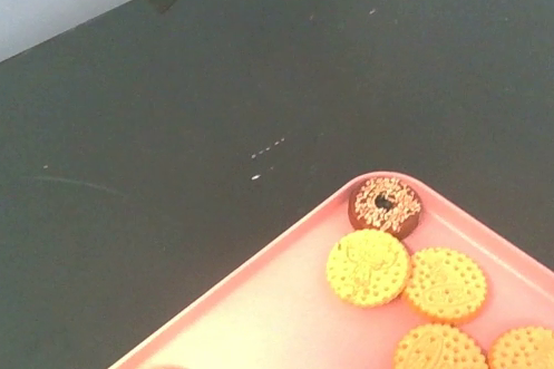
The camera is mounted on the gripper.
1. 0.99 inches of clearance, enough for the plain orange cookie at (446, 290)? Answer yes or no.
no
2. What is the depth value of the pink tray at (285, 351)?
10.4 inches
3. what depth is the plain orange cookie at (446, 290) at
10.5 inches
